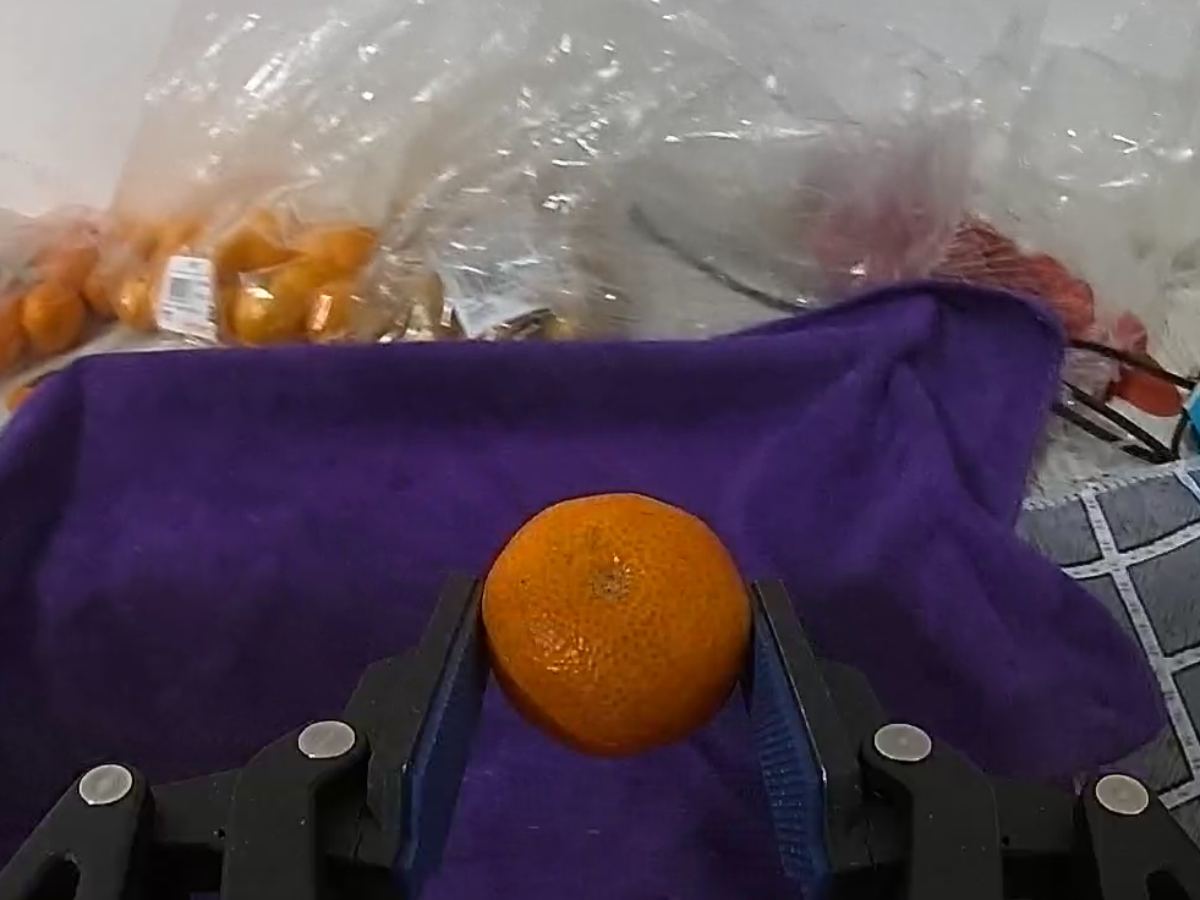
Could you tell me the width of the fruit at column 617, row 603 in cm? ~3.7 centimetres
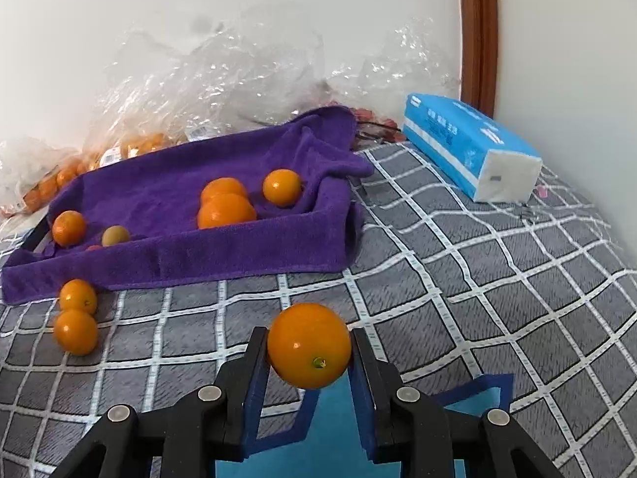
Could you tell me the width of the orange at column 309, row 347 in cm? ~3.0 centimetres
